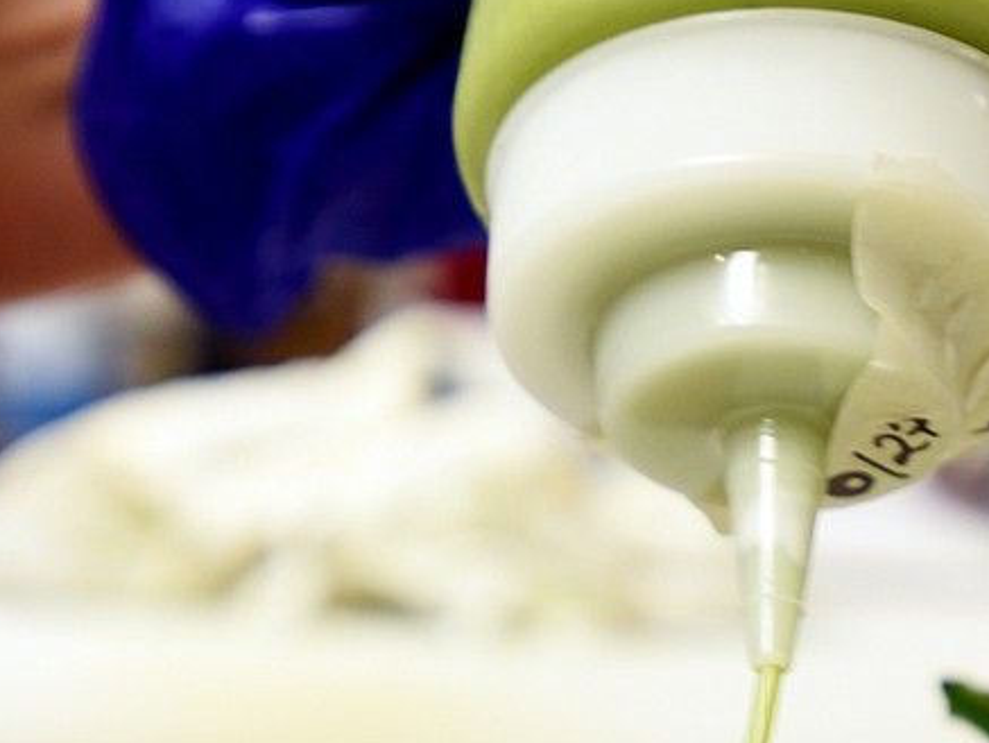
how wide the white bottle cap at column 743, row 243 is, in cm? 6.1
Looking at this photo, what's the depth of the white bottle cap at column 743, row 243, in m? 0.345
